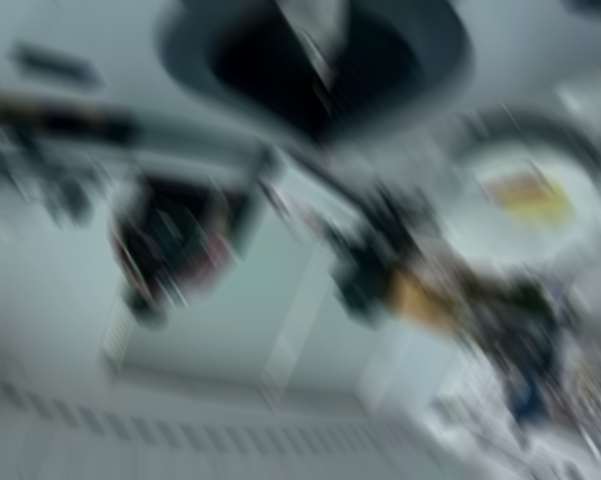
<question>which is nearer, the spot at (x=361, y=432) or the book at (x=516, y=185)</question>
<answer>Measured from the camera, the closer of the spot at (x=361, y=432) and the book at (x=516, y=185) is the book at (x=516, y=185).</answer>
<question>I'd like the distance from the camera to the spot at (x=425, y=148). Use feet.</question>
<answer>The picture puts the spot at (x=425, y=148) at a depth of 5.0 feet.</answer>
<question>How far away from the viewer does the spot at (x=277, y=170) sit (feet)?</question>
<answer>The spot at (x=277, y=170) appears at a camera distance of 7.6 feet.</answer>
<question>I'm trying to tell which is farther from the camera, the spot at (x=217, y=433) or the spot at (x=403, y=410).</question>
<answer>Of the spot at (x=217, y=433) and the spot at (x=403, y=410), the more remote from the camera is the spot at (x=403, y=410).</answer>
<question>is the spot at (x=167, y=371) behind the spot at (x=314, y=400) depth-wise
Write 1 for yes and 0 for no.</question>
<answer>0</answer>
